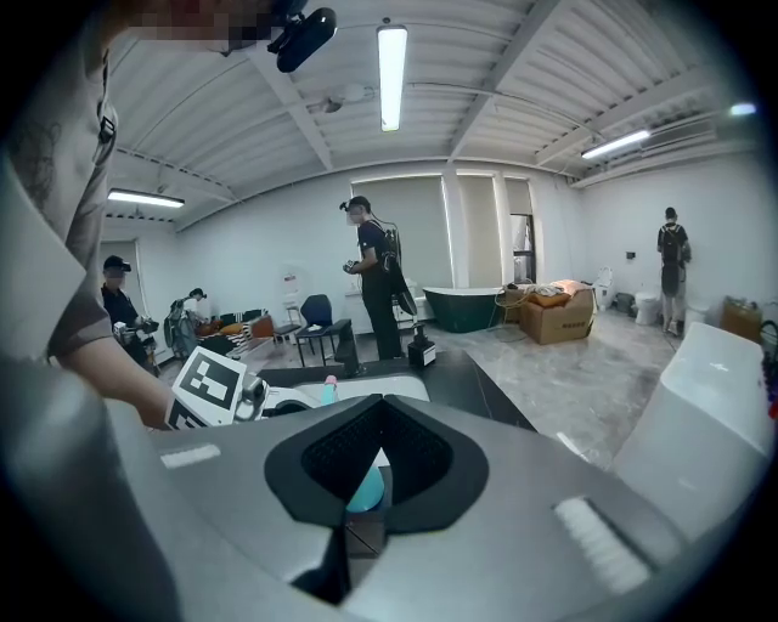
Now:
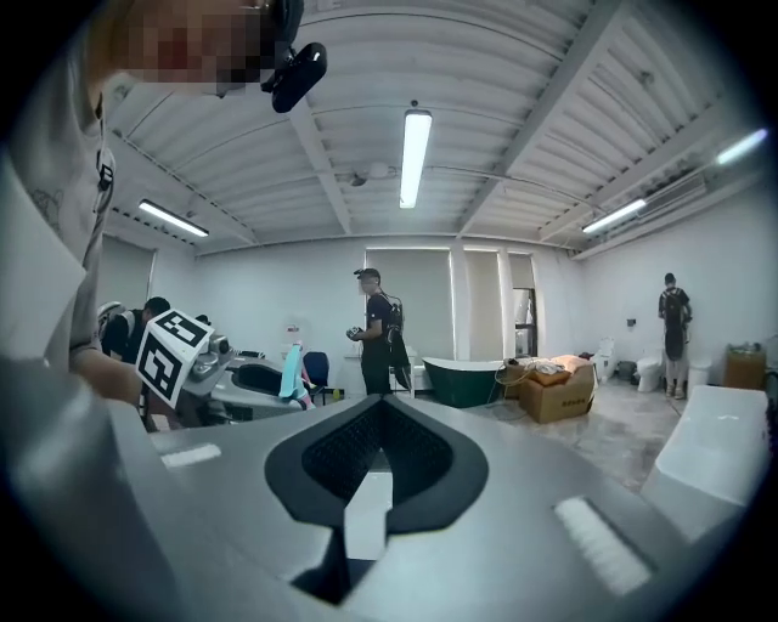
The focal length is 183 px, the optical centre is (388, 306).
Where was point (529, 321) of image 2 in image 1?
[527, 248]
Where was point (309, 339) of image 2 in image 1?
[307, 284]
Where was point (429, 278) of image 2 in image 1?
[422, 205]
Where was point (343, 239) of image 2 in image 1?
[325, 176]
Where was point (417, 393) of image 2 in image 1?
[420, 322]
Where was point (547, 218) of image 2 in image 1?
[544, 141]
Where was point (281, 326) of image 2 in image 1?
[277, 277]
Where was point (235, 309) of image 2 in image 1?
[228, 271]
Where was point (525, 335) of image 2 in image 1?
[524, 263]
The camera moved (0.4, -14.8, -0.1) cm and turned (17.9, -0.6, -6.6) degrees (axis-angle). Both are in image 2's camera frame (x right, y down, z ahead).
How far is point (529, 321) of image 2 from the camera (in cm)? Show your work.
Match in image 1: (527, 248)
Lens distortion: too large to triangulate
Depth by eye ≈ 328.1 cm
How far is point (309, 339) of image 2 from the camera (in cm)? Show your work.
Match in image 1: (307, 284)
Lens distortion: small
With the camera's turn undone = (307, 284) rotated by (-17.9, 0.6, 6.6) degrees = (309, 332)
Disparity in y = 332 - 339 = -7 px, too small to triangulate
Depth by eye ≈ 293.6 cm
